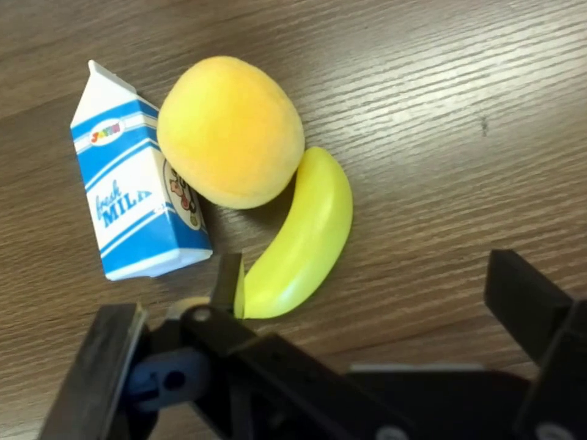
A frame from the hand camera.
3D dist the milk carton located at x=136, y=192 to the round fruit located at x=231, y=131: 5.6 cm.
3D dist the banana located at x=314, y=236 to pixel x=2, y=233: 19.2 cm.
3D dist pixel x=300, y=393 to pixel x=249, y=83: 13.6 cm.
